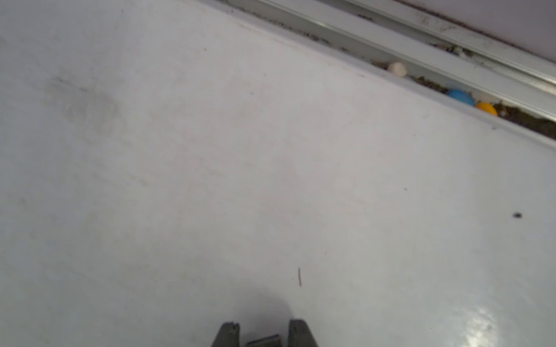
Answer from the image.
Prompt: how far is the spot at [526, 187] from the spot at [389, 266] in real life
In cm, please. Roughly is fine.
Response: 6

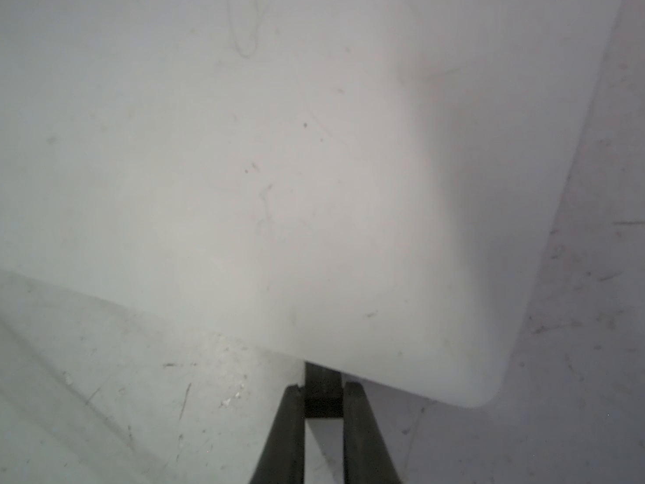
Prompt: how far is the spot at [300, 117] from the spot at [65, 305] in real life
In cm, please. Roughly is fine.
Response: 10

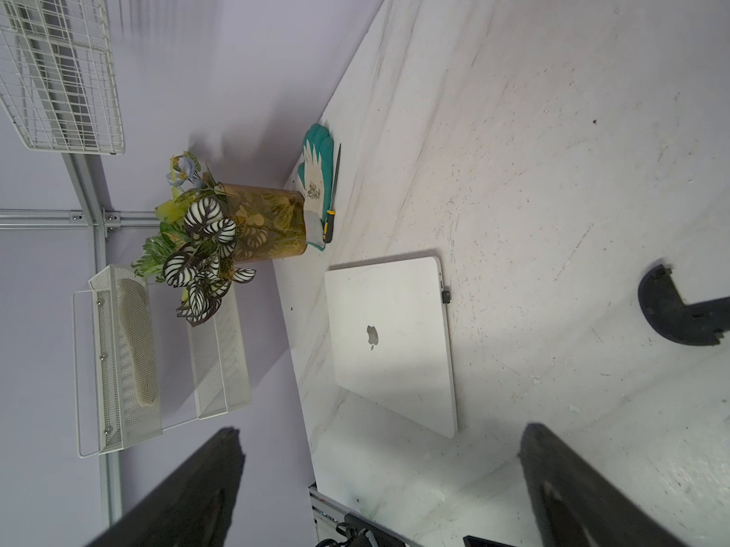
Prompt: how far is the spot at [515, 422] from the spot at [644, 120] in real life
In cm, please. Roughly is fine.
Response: 28

